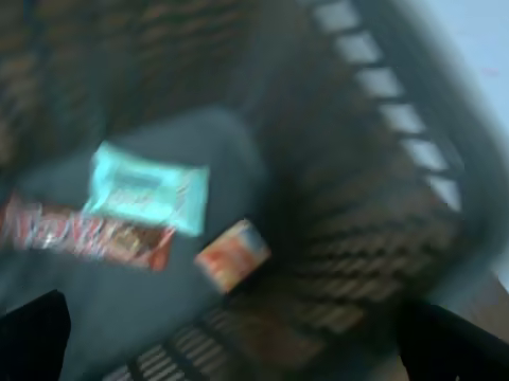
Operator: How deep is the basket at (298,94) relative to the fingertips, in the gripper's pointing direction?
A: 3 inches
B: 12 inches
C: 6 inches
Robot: B
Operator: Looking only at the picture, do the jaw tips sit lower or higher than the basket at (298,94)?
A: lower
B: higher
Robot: A
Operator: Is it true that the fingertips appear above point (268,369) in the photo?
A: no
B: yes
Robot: B
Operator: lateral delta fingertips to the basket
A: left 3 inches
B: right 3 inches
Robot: B
